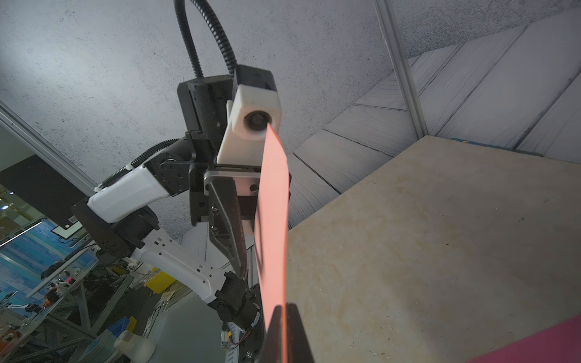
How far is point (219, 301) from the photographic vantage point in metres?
0.456

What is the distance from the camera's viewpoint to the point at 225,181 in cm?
17.3

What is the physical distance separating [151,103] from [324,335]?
2.272ft

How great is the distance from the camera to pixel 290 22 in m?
0.549

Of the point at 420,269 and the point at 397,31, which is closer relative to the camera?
the point at 420,269

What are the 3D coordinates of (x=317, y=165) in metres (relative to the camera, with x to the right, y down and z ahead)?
(0.105, -0.088, 0.704)

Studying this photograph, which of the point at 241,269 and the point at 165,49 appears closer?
the point at 241,269

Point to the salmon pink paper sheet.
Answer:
[272, 204]

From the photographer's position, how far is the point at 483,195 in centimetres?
43.6

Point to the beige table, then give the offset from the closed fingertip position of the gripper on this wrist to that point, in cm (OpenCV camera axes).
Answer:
(440, 236), offset (32.0, 3.4, 33.0)

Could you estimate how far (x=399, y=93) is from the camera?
663 mm

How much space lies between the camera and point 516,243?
34.6 centimetres

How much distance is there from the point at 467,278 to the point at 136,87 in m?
0.841

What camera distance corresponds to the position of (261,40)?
0.554 metres

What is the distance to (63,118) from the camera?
55.0 centimetres

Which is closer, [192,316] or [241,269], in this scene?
[241,269]

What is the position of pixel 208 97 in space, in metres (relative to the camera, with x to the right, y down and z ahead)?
(-0.080, -0.091, 0.208)

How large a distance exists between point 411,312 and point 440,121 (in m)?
0.560

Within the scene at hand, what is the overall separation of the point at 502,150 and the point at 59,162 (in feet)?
3.840
